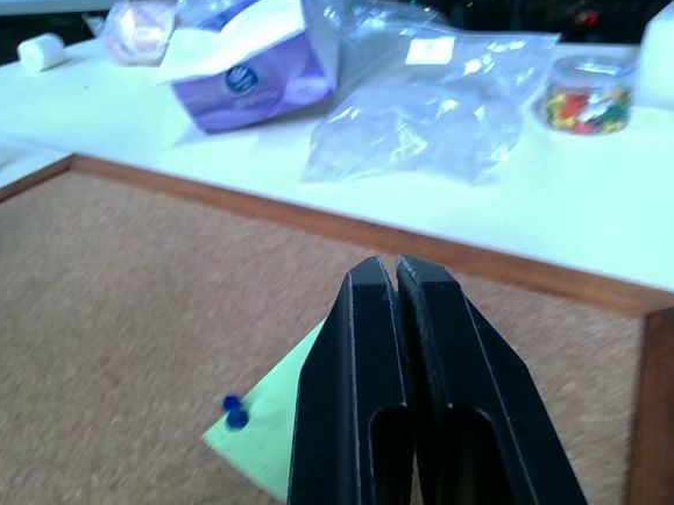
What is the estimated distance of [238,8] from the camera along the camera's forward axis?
372mm

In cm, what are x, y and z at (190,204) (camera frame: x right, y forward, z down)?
(-8.9, 27.8, -3.0)

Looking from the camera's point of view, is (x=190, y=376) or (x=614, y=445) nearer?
(x=614, y=445)

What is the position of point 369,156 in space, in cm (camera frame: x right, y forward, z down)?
(2.2, 30.6, -6.4)

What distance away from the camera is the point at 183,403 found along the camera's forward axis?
16.2 cm

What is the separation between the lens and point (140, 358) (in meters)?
0.18

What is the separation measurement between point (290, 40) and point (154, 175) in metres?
0.13

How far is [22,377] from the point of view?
0.18m

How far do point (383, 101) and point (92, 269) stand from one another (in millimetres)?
195

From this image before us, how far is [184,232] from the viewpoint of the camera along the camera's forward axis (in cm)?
25.6

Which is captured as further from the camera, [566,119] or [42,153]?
[42,153]

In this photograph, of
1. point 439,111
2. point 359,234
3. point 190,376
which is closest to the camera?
point 190,376

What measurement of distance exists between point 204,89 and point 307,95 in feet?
0.26

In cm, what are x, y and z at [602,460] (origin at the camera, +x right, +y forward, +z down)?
(7.6, 12.8, 5.9)

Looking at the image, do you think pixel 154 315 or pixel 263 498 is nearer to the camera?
pixel 263 498

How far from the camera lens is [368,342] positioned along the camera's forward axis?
68mm

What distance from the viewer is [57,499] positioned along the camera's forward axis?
0.453ft

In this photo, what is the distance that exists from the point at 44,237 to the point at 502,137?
0.28 meters

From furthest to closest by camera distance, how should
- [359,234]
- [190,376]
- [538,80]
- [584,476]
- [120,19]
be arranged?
[120,19]
[538,80]
[359,234]
[190,376]
[584,476]

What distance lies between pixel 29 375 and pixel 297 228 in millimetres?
136

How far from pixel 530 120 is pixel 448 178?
109 millimetres

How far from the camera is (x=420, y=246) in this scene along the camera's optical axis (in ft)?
0.69

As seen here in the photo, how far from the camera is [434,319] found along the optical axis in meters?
0.07
